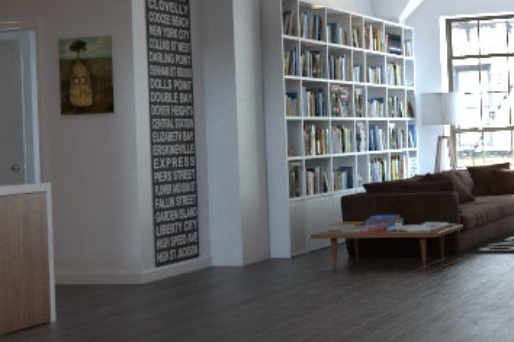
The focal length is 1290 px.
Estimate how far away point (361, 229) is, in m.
10.911
